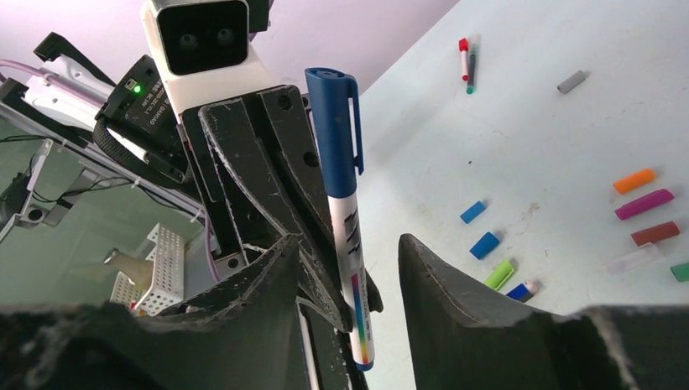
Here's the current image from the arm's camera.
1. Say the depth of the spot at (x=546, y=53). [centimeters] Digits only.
49.4
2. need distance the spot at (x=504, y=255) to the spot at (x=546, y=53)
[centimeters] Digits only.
30.5
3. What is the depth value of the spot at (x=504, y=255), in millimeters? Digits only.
381
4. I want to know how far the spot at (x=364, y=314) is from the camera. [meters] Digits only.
0.150
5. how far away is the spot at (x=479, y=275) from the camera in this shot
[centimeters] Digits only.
38.9
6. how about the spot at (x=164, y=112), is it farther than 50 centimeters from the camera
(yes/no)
no
